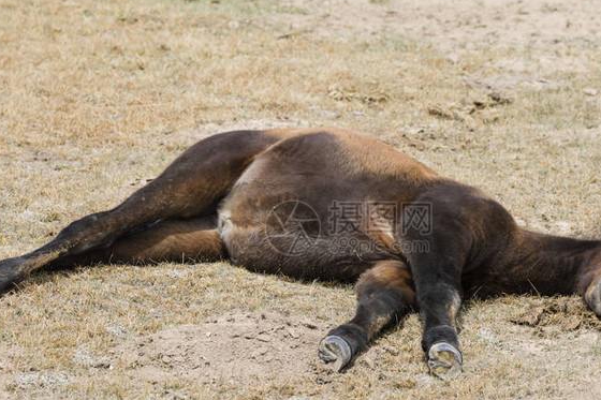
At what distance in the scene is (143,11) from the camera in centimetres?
2706

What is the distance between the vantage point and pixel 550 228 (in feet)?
51.2

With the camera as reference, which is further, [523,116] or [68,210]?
[523,116]

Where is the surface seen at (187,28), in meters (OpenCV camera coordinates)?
(-1.56, -2.37, 26.17)

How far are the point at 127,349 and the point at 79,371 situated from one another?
0.63m

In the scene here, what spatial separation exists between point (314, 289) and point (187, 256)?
1.17 meters

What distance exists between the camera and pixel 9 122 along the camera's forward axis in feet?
63.0

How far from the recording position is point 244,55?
2434cm

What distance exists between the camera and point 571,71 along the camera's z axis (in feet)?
79.7

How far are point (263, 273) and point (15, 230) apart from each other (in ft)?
7.48

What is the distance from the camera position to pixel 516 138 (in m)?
20.0

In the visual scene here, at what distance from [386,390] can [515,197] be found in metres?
6.79

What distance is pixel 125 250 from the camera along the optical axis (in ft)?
43.8

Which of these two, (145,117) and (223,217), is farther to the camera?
(145,117)

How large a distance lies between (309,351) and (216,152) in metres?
2.99

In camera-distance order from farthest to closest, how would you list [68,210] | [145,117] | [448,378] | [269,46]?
[269,46], [145,117], [68,210], [448,378]

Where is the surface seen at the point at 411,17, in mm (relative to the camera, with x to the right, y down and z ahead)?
(1671, -2745, 28465)

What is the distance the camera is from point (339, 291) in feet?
42.0

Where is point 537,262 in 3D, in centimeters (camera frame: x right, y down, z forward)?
(160, 42, 1279)

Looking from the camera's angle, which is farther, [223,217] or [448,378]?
[223,217]

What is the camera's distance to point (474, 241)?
40.7 ft

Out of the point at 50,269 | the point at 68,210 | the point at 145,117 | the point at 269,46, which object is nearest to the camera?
the point at 50,269

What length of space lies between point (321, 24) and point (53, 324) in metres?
16.6
